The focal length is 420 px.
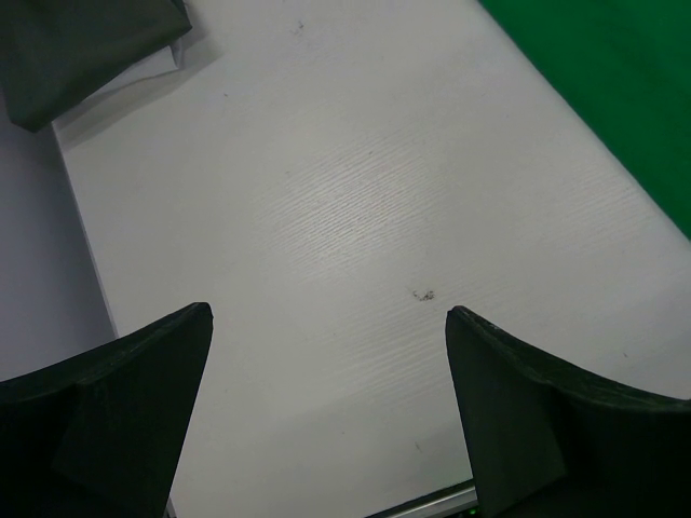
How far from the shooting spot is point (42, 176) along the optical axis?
17.81 inches

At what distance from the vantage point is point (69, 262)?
0.434 metres

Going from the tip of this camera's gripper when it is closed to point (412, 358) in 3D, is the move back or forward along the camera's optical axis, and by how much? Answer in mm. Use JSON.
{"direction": "forward", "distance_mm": 182}

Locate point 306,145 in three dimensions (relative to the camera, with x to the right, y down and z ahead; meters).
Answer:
(-0.031, -0.106, 0.371)

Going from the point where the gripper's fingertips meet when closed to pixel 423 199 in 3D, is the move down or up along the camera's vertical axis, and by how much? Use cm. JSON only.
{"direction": "up", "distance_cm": 7.1}

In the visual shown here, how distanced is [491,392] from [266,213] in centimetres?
30.0

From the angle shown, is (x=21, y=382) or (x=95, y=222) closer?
(x=21, y=382)

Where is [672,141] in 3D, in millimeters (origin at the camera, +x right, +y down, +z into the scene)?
(235, -88, 295)

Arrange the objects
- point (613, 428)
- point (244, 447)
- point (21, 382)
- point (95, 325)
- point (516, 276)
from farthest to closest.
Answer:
point (95, 325) → point (244, 447) → point (516, 276) → point (21, 382) → point (613, 428)

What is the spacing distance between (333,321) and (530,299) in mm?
154

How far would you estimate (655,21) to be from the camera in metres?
0.303

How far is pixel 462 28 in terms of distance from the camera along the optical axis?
34.5 centimetres

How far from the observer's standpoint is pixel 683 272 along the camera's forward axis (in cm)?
29.0

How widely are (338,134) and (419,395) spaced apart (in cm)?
22.6

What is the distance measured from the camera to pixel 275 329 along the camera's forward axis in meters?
0.362

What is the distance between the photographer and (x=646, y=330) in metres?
0.293

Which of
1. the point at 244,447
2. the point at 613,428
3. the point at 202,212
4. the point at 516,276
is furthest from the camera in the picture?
the point at 202,212

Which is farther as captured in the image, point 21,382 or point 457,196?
point 457,196

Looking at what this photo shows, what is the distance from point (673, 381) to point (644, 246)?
0.310ft

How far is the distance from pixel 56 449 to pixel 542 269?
31.5 cm

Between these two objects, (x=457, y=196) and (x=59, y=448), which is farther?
(x=457, y=196)

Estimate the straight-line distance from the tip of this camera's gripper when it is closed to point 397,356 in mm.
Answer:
199

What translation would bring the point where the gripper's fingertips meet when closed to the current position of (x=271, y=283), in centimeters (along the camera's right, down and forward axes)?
(-5.5, -0.2, 21.7)

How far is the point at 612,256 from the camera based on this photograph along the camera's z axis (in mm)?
302

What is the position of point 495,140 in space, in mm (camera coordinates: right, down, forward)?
(121, -98, 331)

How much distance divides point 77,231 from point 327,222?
0.287 m

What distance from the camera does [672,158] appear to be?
295 millimetres
